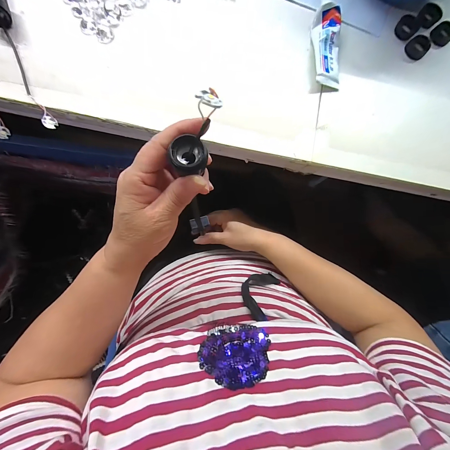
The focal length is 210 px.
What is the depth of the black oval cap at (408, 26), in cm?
30.2
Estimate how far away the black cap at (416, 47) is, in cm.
30.1
